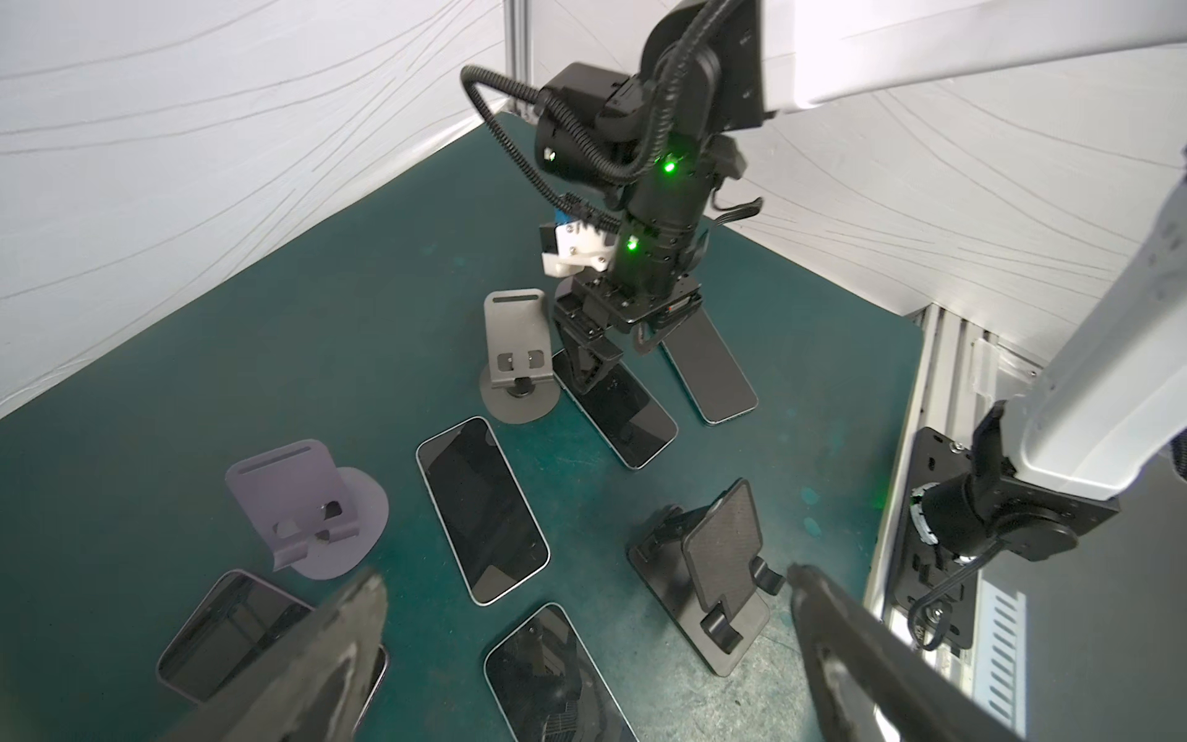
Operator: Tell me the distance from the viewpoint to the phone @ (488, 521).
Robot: approx. 37.2 cm
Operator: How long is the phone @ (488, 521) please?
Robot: approx. 15.0 cm
